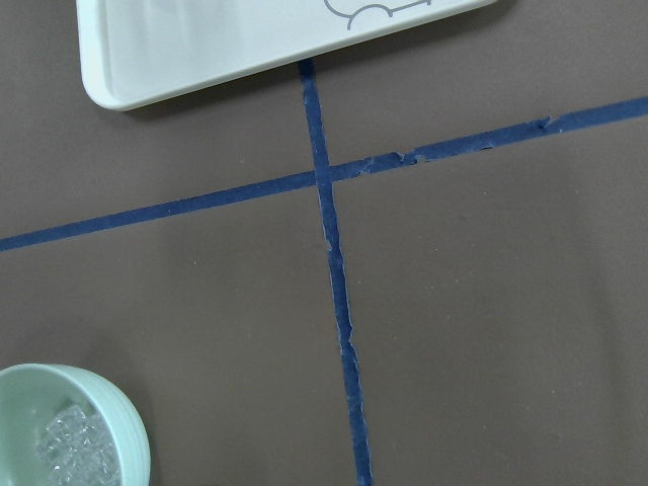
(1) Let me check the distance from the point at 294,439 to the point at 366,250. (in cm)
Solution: Approximately 12.7 cm.
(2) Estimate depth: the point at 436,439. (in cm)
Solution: Approximately 26.7 cm.
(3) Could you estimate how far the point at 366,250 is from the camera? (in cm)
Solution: Approximately 28.6 cm.
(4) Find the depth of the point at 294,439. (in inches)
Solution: Approximately 11.5 in.
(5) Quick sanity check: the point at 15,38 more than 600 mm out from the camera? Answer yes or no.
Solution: No.
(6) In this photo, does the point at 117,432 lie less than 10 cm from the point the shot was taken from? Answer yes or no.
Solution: No.
